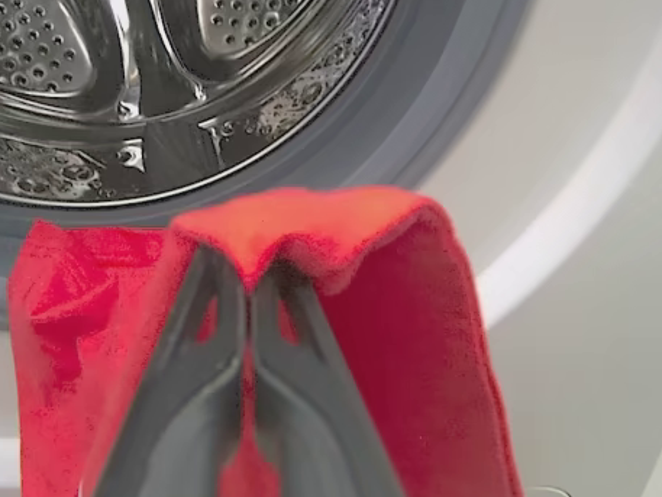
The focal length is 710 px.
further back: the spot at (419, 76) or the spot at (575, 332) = The spot at (575, 332)
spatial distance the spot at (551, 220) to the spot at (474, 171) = 38mm
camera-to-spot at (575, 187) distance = 272mm
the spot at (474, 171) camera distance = 264mm
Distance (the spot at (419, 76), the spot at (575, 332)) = 133mm
